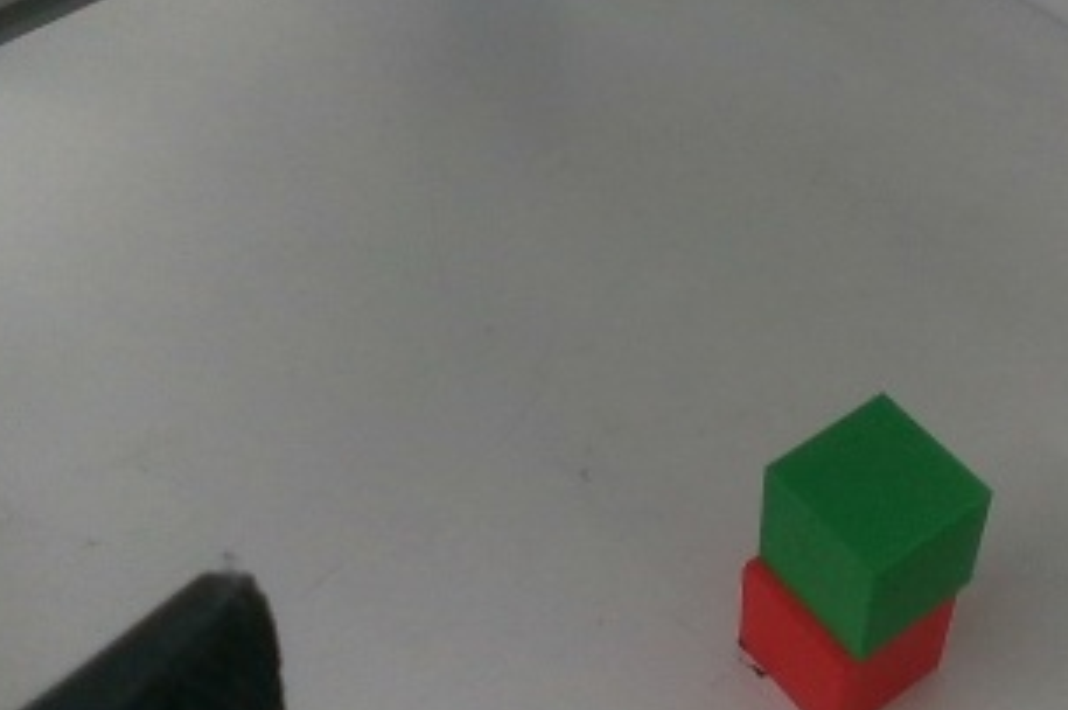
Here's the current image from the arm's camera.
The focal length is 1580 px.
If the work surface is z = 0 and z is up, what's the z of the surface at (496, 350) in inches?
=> 0.0
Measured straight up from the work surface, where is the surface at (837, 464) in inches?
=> 4.3
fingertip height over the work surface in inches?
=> 15.7
